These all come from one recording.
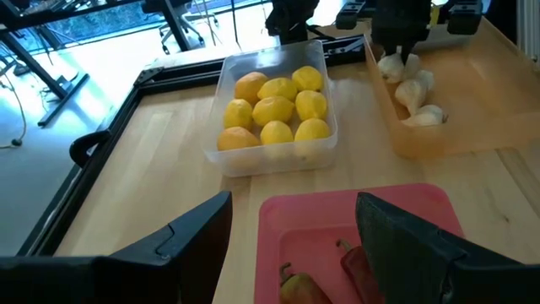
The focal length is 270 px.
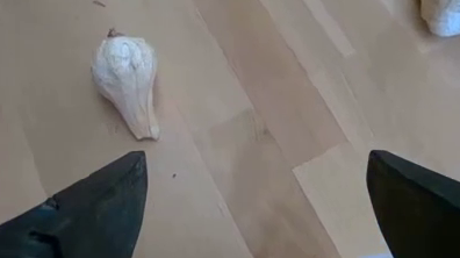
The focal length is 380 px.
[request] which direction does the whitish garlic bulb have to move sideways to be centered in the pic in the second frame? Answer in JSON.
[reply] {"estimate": "right"}
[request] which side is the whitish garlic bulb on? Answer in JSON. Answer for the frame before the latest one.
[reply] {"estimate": "right"}
